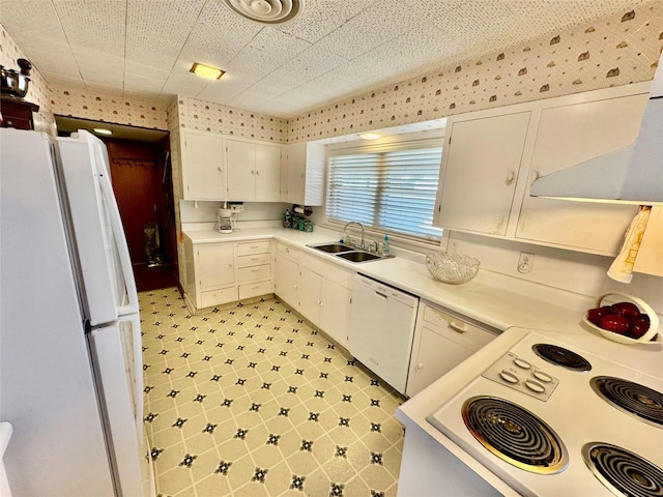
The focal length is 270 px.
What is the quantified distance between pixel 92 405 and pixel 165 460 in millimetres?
923

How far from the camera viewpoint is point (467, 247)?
204 centimetres

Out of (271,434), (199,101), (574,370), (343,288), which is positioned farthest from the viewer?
(199,101)

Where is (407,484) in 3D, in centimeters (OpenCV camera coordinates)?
(22, 70, 79)

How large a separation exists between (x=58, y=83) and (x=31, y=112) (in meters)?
2.12

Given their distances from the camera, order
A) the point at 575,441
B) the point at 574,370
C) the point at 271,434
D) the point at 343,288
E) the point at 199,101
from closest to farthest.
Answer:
the point at 575,441 → the point at 574,370 → the point at 271,434 → the point at 343,288 → the point at 199,101

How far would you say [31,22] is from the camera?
5.24ft

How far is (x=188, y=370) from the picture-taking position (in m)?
2.23

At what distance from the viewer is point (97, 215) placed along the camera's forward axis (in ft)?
2.76

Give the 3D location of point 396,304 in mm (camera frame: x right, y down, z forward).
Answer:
(460, 401, 1898)

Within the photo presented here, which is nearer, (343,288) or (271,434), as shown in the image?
(271,434)

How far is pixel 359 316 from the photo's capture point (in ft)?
7.26

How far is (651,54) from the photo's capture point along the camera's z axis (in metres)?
1.26

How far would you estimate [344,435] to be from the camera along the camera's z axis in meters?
1.71

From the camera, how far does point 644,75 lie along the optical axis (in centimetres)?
129

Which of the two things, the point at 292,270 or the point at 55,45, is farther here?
the point at 292,270

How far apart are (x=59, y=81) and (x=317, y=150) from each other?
264cm

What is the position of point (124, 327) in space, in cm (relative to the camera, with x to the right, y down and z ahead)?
(-81, 31, 104)

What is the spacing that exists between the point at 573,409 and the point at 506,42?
1943 millimetres

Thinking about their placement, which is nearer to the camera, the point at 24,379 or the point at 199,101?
the point at 24,379

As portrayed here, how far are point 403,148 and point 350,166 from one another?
784 millimetres

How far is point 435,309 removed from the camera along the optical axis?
1.69 metres

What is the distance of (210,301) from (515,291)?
2.99 m
